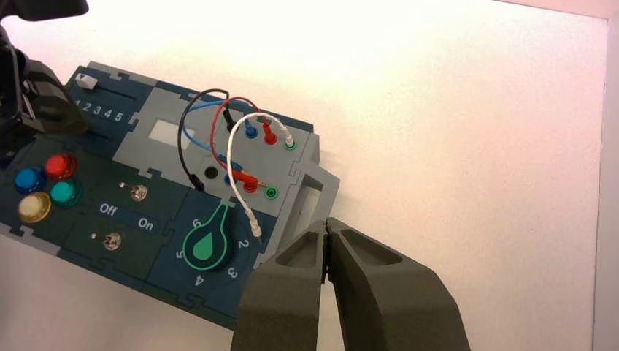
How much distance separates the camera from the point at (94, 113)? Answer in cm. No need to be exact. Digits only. 36
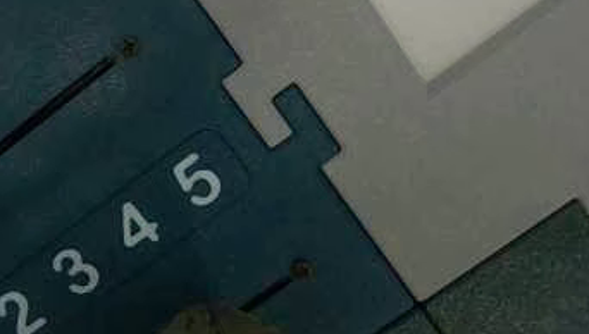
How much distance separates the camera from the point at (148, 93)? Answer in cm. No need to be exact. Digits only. 14
